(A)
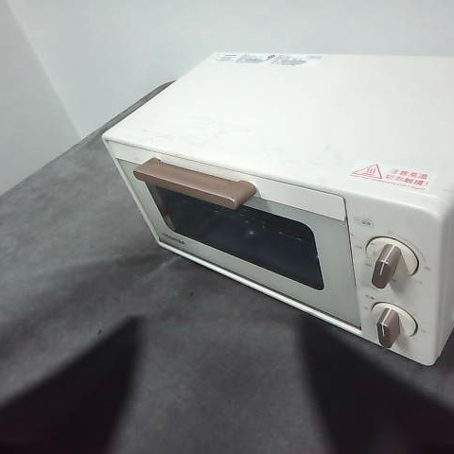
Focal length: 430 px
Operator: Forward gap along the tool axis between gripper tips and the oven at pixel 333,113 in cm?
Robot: 27.6 centimeters from the fingertips.
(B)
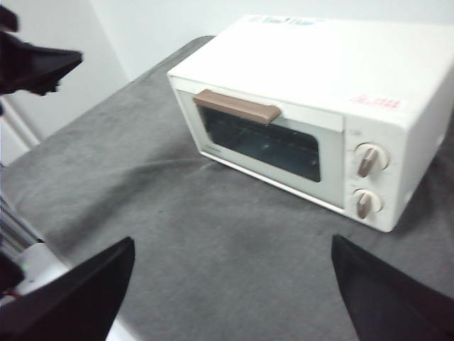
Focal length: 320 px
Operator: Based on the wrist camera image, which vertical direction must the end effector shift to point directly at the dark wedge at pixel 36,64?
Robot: It's up.
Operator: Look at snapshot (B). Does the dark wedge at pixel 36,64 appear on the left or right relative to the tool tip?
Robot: Left, that's it.
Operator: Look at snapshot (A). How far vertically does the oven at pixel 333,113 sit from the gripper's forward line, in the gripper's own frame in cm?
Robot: Offset is 2.8 centimeters up.
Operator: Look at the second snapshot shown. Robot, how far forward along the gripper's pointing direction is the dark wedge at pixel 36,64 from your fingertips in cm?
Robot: Approximately 31.5 centimeters.
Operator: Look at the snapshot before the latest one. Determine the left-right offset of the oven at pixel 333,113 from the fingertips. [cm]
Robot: It's 10.0 centimeters to the right.
